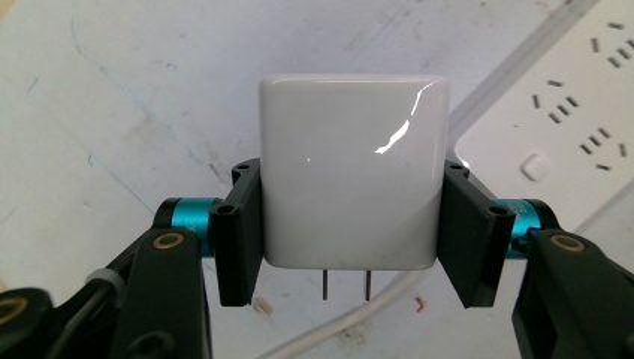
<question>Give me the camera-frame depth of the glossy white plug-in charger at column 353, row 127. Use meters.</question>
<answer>0.084 meters</answer>
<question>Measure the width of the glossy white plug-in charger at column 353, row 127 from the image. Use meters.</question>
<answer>0.048 meters</answer>
